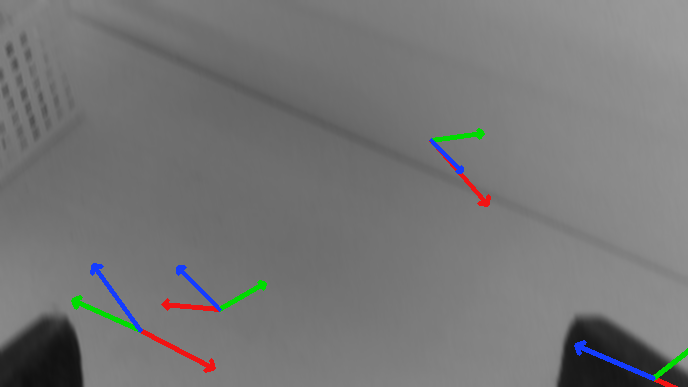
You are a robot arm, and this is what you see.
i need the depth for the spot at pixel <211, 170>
69.5 cm
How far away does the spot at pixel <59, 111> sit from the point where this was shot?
69.5 cm
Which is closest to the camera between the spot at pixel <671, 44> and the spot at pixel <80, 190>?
the spot at pixel <671, 44>
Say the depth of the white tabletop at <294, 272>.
62.5 cm
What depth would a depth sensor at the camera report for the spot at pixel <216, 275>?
61.7 cm
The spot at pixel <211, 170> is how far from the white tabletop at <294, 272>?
13.5 cm
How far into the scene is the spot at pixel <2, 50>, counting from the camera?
59.0 cm
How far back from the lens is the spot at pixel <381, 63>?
66.1 cm
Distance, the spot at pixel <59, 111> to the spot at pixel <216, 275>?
22.7 cm
